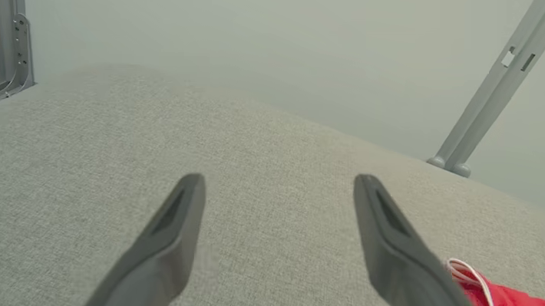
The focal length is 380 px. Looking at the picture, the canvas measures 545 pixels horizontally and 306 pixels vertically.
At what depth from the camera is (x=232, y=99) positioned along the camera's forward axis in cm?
46.6

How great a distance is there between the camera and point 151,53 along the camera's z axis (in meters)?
0.757

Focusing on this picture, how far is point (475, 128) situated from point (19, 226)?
779 millimetres

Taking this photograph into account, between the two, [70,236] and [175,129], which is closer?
[70,236]

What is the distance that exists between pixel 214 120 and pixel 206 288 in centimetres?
21.2

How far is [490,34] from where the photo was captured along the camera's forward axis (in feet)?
2.144

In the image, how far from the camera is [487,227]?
1.247ft

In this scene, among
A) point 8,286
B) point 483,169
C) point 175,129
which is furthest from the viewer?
point 483,169

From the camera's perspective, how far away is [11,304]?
0.647ft

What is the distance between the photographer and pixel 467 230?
0.367m

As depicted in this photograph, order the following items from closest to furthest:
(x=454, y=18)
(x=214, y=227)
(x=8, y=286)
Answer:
(x=8, y=286)
(x=214, y=227)
(x=454, y=18)

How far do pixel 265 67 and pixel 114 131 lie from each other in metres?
0.447

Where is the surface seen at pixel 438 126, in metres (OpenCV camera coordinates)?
(0.340, -0.053, 0.767)

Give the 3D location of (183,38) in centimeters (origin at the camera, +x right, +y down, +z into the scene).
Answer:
(-17.1, -22.2, 73.0)

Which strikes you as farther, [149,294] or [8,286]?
[8,286]

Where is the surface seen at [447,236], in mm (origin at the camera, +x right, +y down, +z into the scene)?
(164, 78, 347)

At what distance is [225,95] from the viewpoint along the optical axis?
47.3 centimetres

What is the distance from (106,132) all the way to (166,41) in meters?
0.448

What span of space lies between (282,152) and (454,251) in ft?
0.612

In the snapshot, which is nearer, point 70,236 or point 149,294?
point 149,294

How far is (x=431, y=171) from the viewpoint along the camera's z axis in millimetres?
455

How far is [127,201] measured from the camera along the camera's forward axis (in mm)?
277

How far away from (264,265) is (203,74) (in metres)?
0.575
